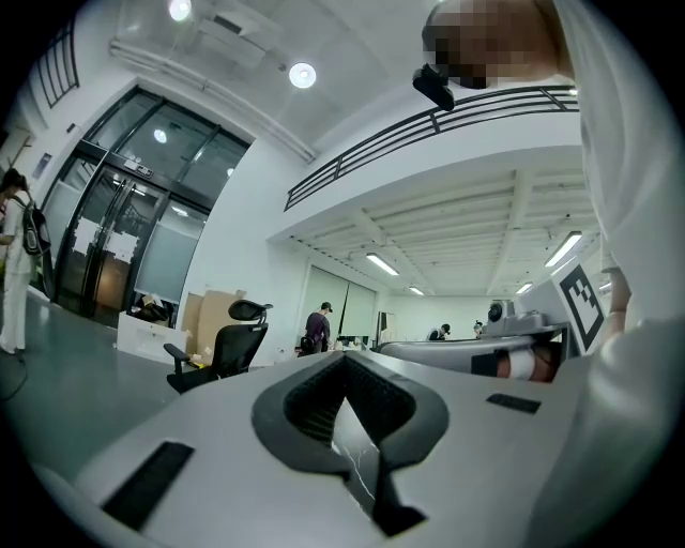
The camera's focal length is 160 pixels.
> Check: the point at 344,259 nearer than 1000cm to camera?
yes
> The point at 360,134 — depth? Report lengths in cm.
263.3cm
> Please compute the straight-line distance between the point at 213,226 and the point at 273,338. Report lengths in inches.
97.4in
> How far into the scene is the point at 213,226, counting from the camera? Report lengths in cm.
235.5cm
